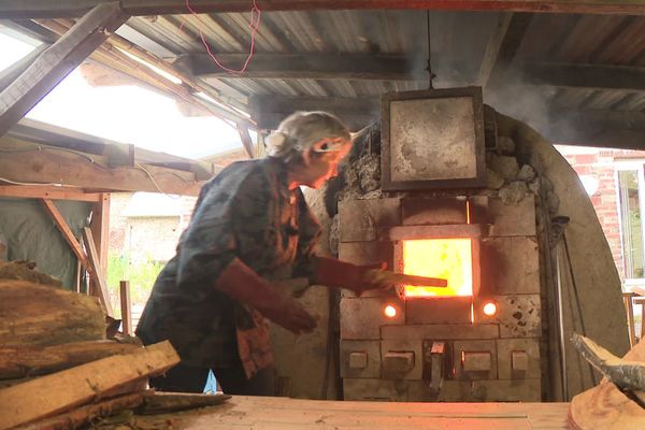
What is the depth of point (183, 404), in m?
1.625
